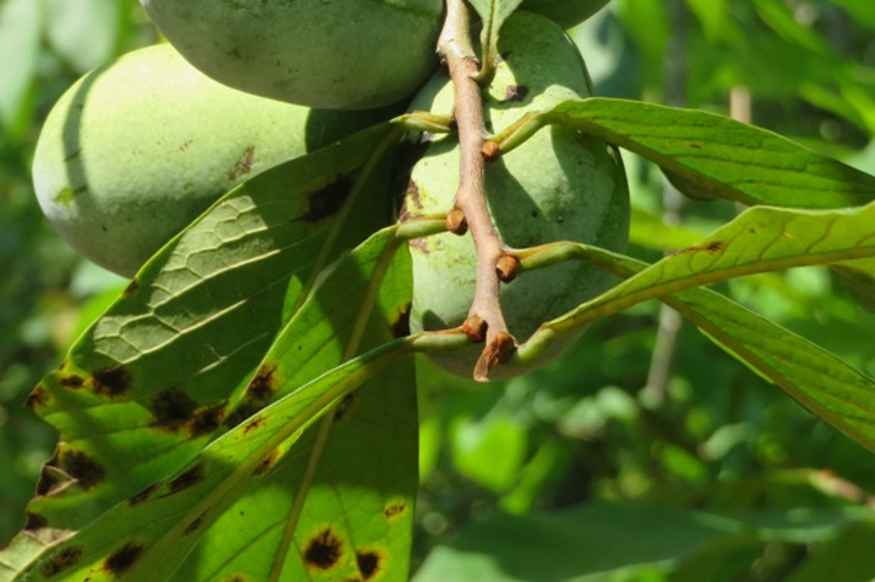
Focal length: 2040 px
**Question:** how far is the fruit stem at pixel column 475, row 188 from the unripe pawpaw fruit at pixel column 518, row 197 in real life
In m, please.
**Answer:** 0.019 m

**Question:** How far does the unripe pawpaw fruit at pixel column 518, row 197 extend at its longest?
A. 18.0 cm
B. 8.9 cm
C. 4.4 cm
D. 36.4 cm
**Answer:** B

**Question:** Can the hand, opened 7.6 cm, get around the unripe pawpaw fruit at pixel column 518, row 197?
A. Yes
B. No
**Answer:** A

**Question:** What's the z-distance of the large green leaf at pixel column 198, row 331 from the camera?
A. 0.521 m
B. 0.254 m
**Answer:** A

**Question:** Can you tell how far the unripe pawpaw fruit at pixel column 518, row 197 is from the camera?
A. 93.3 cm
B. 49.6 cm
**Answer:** B

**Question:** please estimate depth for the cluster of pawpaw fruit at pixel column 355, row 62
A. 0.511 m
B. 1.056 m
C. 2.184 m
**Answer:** A

